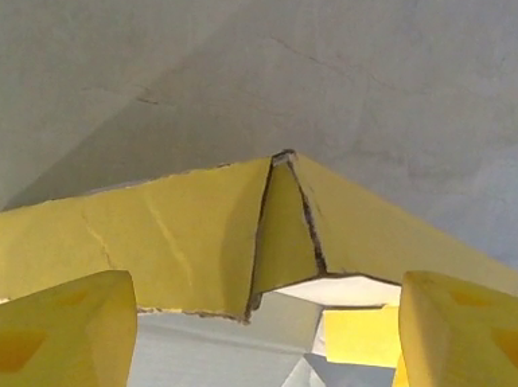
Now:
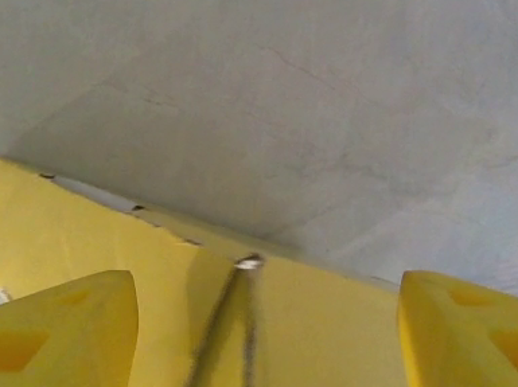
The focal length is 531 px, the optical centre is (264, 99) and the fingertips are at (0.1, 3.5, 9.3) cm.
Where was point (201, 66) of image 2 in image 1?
[198, 61]
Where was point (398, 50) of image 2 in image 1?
[410, 29]
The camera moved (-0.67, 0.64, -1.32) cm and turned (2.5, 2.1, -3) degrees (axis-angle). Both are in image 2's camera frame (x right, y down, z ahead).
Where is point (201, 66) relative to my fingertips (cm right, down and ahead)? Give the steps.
Match in image 1: (198, 61)
Lens distortion: small
Corrected for the turn = (198, 61) rotated by (-2.5, -2.1, 3) degrees = (180, 80)
Shift in x = 180 − 201 = -21 px
Pixels from centre = 180 − 264 = -84 px
Depth = (focal length × move right − pixels from centre × move ahead) / shift = (531 × (-0.67) − (-84) × (-1.32)) / (-21) = (-355.77 − 110.88) / (-21) = -466.65 / (-21) = 22.2 cm
Right of the camera = (x − centre x) × depth / focal length = (201 − 264) × 22.2 / 531 = -2.6 cm
Down from the camera = (y − centre y) × depth / focal length = (66 − 99) × 22.2 / 531 = -1.4 cm
Offset = (right, down, depth) − fingertips = (-2.6, -1.4, 22.2) − (0.1, 3.5, 9.3) = (-2.7, -4.9, 12.9) cm
Between the fingers? no
